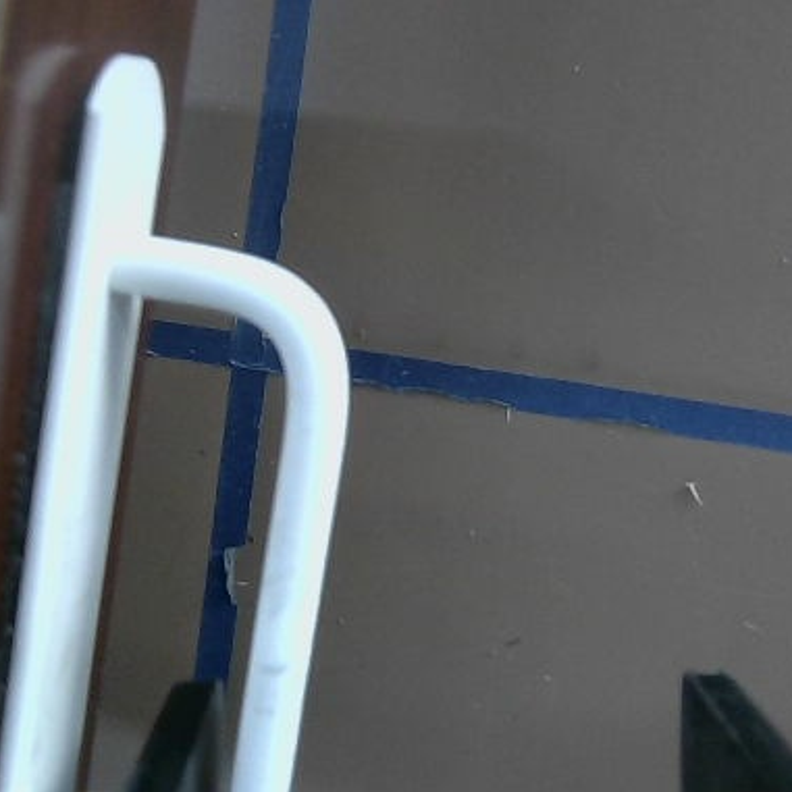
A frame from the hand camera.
Operator: Give me the side offset to the handle near (123, 267), measured from the fingertips. Use cm. Answer in a sentence.
Robot: The left-right offset of the handle near (123, 267) with respect to the end effector is 4 cm to the left.
Operator: Estimate the camera's range to the handle near (123, 267). Use cm. Answer in a sentence.
Robot: From where the picture was taken, the handle near (123, 267) is about 11 cm away.
